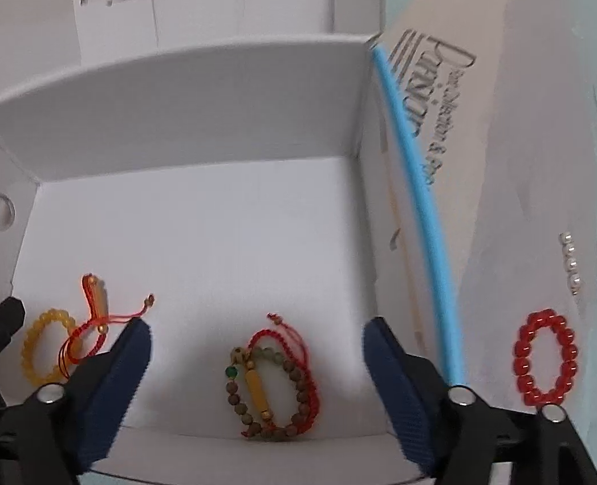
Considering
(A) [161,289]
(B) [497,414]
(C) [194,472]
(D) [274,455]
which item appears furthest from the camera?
(A) [161,289]

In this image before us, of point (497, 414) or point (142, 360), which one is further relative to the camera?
point (142, 360)

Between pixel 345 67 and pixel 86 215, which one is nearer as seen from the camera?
pixel 345 67

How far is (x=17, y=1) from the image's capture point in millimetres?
215

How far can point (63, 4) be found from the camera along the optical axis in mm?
300

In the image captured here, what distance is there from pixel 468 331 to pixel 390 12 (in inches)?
16.90

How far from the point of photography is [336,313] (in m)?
0.243

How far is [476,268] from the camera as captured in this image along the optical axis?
252mm

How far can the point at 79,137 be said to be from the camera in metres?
0.246

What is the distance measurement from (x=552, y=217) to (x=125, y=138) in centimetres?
38.9

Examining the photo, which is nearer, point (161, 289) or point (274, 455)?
point (274, 455)

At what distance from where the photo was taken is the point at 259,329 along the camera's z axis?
23.9 cm

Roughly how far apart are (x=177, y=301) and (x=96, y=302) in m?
0.066

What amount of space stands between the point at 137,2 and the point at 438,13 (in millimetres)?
424

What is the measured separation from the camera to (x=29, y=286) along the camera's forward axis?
252 millimetres

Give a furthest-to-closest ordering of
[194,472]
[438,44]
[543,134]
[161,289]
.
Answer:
[438,44] → [543,134] → [161,289] → [194,472]

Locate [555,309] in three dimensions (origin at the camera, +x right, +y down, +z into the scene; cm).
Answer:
(21.7, 5.6, 23.3)

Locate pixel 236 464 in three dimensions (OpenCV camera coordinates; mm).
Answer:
(-26, 102, 136)

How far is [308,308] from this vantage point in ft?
0.803

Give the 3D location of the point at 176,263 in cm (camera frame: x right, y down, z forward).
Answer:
(-9.4, 1.6, 26.0)

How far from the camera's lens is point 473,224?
267mm

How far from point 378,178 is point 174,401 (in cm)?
20.4

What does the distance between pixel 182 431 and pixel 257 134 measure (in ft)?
0.753
